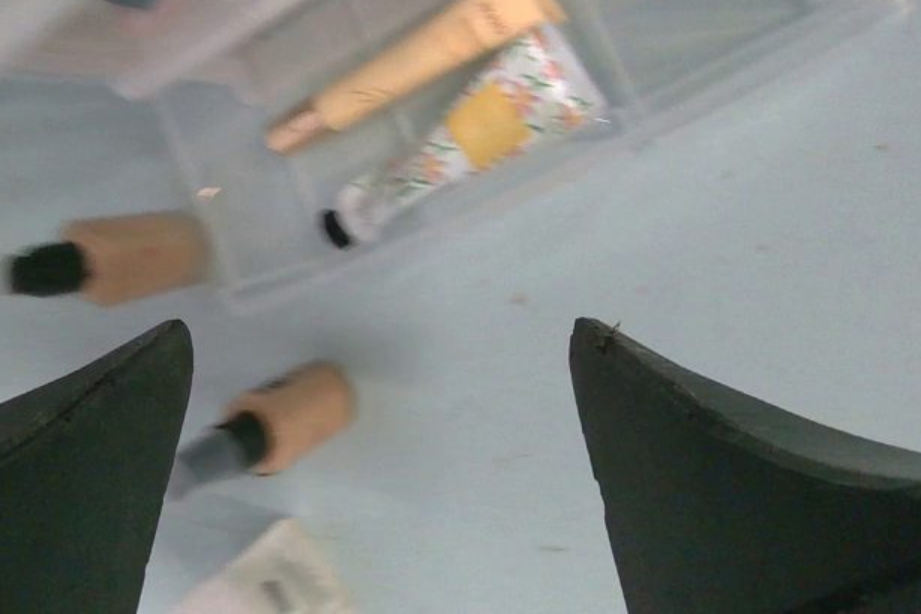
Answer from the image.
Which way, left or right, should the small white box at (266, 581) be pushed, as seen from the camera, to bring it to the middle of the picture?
right
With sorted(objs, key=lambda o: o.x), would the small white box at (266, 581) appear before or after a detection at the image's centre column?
before
